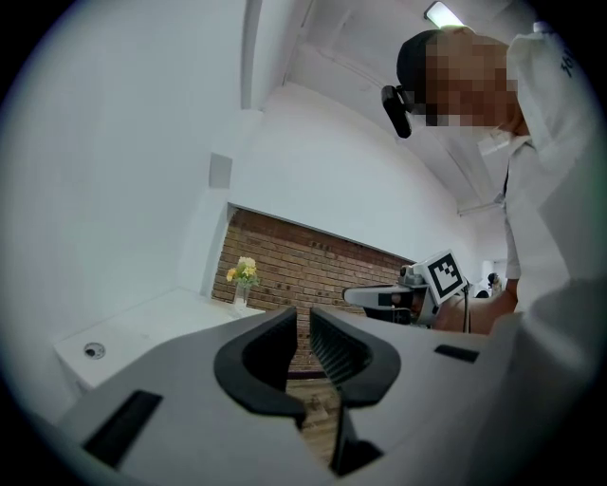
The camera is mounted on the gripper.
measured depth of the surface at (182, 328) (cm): 39.4
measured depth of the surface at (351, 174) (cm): 120.8
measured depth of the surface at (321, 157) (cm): 113.3
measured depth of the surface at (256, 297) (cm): 105.2
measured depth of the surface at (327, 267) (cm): 123.8
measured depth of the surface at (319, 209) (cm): 109.3
